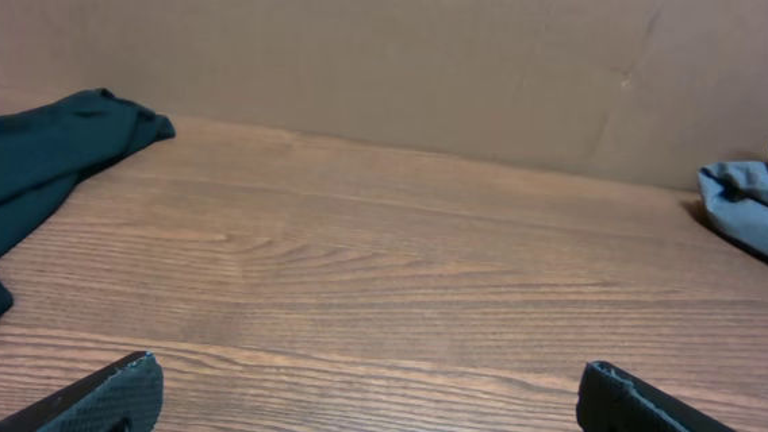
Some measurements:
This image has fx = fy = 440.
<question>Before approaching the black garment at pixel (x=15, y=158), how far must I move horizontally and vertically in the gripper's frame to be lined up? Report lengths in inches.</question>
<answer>12 in left, 2 in down</answer>
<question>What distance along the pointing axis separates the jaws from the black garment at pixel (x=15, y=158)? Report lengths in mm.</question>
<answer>293 mm</answer>
